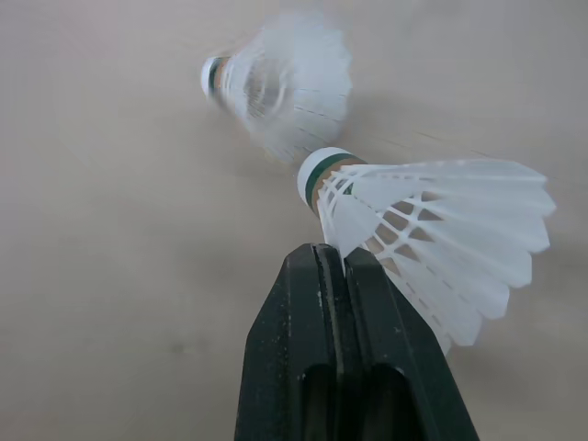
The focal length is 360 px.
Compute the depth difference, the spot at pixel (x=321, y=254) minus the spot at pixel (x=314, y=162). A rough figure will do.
-5 centimetres
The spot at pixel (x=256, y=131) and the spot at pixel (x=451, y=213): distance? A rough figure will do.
9 centimetres
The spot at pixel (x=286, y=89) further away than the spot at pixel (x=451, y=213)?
yes
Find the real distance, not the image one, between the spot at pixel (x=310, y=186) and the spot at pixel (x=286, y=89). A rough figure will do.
6 centimetres
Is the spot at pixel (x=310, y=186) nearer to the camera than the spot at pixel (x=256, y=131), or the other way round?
the spot at pixel (x=310, y=186)
